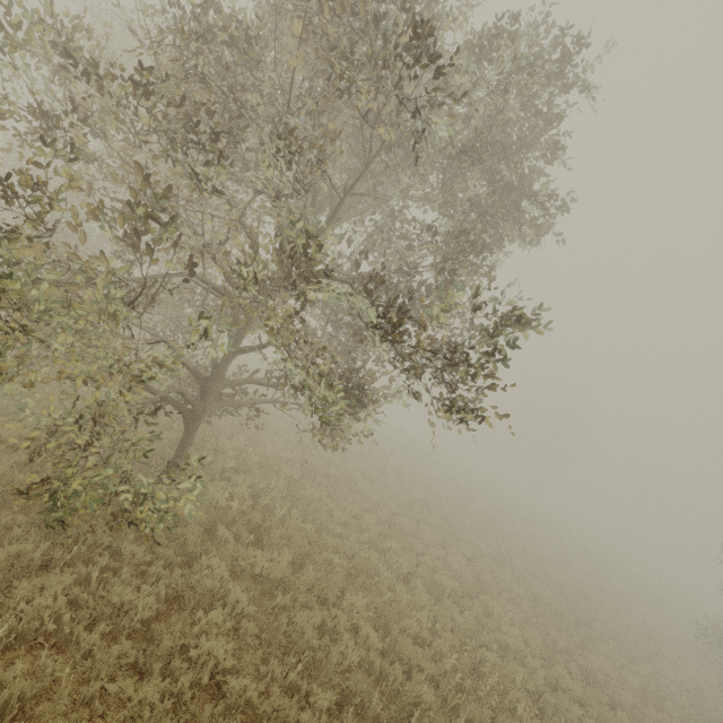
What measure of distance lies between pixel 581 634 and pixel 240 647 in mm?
13920

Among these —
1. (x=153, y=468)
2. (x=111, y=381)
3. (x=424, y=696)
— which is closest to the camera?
(x=111, y=381)

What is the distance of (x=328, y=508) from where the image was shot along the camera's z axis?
11.6 metres

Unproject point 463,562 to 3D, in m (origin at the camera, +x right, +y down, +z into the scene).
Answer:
(3.71, 7.28, 13.12)

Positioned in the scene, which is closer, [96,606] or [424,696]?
[96,606]

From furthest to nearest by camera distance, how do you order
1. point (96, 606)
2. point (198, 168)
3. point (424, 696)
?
1. point (424, 696)
2. point (96, 606)
3. point (198, 168)

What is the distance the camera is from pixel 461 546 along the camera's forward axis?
47.7 ft

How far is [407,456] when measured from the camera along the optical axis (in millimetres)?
27422

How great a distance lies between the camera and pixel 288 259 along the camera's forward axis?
4.59 m

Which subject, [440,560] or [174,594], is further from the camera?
[440,560]

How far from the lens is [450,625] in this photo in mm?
8883

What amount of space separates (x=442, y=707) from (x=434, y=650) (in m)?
1.40

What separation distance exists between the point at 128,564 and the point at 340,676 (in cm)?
386

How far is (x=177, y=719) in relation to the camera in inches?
161

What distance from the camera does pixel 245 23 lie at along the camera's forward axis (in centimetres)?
446

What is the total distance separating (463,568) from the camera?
12094mm

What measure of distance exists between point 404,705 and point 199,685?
11.2ft

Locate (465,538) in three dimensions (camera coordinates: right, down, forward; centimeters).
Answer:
(457, 773, 1581)

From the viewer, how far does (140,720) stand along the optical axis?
3869 millimetres

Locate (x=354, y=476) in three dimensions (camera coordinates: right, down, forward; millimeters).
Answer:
(-314, 4902, 15453)

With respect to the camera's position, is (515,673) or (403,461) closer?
(515,673)
